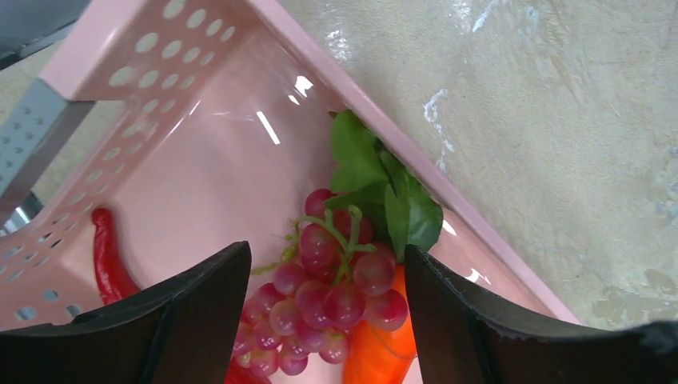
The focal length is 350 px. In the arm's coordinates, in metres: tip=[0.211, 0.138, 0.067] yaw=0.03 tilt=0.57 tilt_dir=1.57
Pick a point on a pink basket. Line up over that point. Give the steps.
Pink basket: at (208, 162)
Going straight down, the gripper lands at: (327, 240)
Gap right in the picture: about -0.068 m
Gap up in the picture: about 0.028 m
Picture right, in the arm's axes = (cos(yaw), sin(yaw)) = (cos(0.03), sin(0.03)) = (1.000, 0.030)
Picture up, in the arm's axes = (-sin(yaw), cos(yaw)) = (-0.030, 1.000)
Move = gap right * picture right + gap up * picture up = -0.068 * (1.000, 0.030) + 0.028 * (-0.030, 1.000) = (-0.069, 0.026) m
New position = tip + move = (0.211, 0.138) + (-0.069, 0.026) = (0.142, 0.164) m
Length of the move = sqrt((-0.069)^2 + 0.026^2) = 0.074 m
Lined up before the move (within 0.02 m)? 0.074 >= 0.02, so no
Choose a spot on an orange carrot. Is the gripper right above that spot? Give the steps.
Orange carrot: at (377, 363)
Going straight down, the gripper lands at: (327, 240)
Gap right in the picture: about 0.027 m
Gap up in the picture: about -0.075 m
Picture right, in the arm's axes = (cos(yaw), sin(yaw)) = (cos(0.03), sin(0.03)) = (1.000, 0.030)
Picture up, in the arm's axes = (-sin(yaw), cos(yaw)) = (-0.030, 1.000)
Move = gap right * picture right + gap up * picture up = 0.027 * (1.000, 0.030) + (-0.075) * (-0.030, 1.000) = (0.029, -0.074) m
New position = tip + move = (0.211, 0.138) + (0.029, -0.074) = (0.240, 0.064) m
Length of the move = sqrt(0.029^2 + (-0.074)^2) = 0.079 m
Lined up (within 0.02 m)? 0.079 >= 0.02, so no
